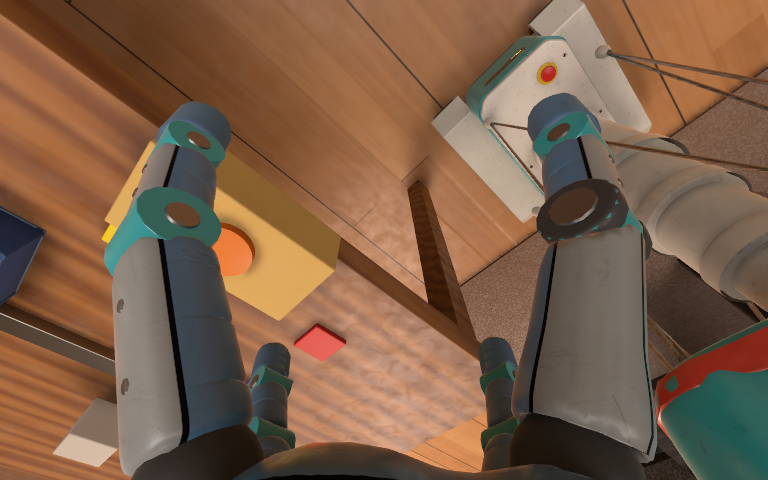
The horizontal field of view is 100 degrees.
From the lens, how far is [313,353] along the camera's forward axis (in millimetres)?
434

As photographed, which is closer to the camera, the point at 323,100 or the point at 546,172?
the point at 546,172

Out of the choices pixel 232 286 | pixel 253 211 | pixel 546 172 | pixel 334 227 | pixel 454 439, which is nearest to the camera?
pixel 546 172

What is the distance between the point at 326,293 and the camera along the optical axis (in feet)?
1.272

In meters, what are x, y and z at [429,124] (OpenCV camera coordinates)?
(0.147, -0.372, 1.045)

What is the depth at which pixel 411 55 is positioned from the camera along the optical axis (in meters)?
0.940

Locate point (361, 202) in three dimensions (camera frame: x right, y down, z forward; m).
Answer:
(-0.083, -0.138, 1.190)

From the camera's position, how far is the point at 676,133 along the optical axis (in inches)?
41.61

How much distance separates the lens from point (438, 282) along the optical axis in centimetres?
69.0

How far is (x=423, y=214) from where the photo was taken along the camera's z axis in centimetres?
94.2

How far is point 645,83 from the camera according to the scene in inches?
38.94

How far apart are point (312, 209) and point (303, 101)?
0.374 metres

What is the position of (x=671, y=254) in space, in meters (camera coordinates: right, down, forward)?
(0.470, 0.024, 0.530)

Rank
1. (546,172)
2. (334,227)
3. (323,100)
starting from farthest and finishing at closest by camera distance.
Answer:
(334,227)
(323,100)
(546,172)

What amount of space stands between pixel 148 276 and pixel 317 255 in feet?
0.789

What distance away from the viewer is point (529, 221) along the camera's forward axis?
1244 millimetres

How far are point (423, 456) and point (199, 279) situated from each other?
265.8 centimetres

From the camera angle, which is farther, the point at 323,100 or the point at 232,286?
the point at 323,100

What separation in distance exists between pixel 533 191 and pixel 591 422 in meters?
1.107

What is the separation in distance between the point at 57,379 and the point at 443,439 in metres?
2.161

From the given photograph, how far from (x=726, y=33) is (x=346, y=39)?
1.081 m

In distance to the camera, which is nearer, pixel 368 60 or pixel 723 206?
pixel 723 206

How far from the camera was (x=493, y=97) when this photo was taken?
2.566 feet
